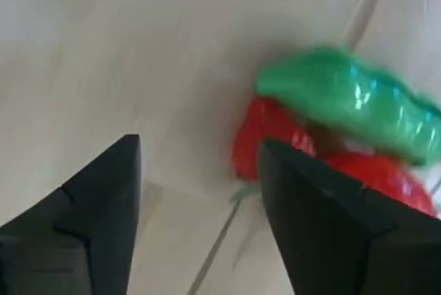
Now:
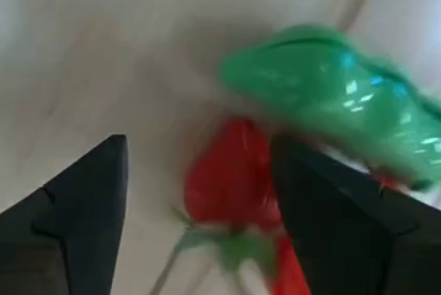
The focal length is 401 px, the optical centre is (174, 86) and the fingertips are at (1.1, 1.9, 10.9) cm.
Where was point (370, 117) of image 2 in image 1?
[372, 113]
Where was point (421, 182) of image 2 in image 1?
[419, 161]
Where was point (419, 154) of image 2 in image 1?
[415, 140]
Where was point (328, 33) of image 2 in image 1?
[336, 54]
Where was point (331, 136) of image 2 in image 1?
[344, 125]
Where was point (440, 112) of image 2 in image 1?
[430, 108]
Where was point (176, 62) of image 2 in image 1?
[225, 71]
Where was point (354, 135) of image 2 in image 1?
[361, 126]
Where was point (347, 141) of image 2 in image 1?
[356, 130]
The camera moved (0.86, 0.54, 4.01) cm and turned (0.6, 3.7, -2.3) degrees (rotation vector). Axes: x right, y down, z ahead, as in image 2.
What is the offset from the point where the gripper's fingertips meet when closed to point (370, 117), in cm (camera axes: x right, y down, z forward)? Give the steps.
Match in image 1: (372, 113)
Lens distortion: small
With the camera's turn undone = (372, 113) rotated by (-0.6, -3.7, 2.3) degrees = (340, 124)
Parallax in x = 340 − 370 = -30 px
Pixels from centre = 340 − 174 = 166 px
Depth = (focal length × move right − pixels from centre × move ahead) ÷ parallax = (401 × 0.86 − 166 × 4.01) ÷ (-30) = (344.86 − 665.66) ÷ (-30) = -320.8 ÷ (-30) = 10.7 cm
Right of the camera = (x − centre x) × depth ÷ focal length = (370 − 174) × 10.7 ÷ 401 = 5.2 cm
Down from the camera = (y − centre y) × depth ÷ focal length = (117 − 86) × 10.7 ÷ 401 = 0.8 cm
From the fingertips = (right, down, depth) − fingertips = (5.2, 0.8, 10.7) − (1.1, 1.9, 10.9) = (4.1, -1.1, -0.2) cm
Between the fingers? maybe
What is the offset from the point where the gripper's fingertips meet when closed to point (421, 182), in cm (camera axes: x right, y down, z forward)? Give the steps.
Match in image 1: (419, 161)
Lens distortion: small
With the camera's turn undone = (419, 161) rotated by (-0.6, -3.7, 2.3) degrees = (382, 172)
Parallax in x = 382 − 421 = -39 px
Pixels from centre = 382 − 174 = 208 px
Depth = (focal length × move right − pixels from centre × move ahead) ÷ parallax = (401 × 0.86 − 208 × 4.01) ÷ (-39) = (344.86 − 834.08) ÷ (-39) = -489.22 ÷ (-39) = 12.5 cm
Right of the camera = (x − centre x) × depth ÷ focal length = (421 − 174) × 12.5 ÷ 401 = 7.7 cm
Down from the camera = (y − centre y) × depth ÷ focal length = (182 − 86) × 12.5 ÷ 401 = 3.0 cm
From the fingertips = (right, down, depth) − fingertips = (7.7, 3.0, 12.5) − (1.1, 1.9, 10.9) = (6.6, 1.1, 1.6) cm
Between the fingers? no
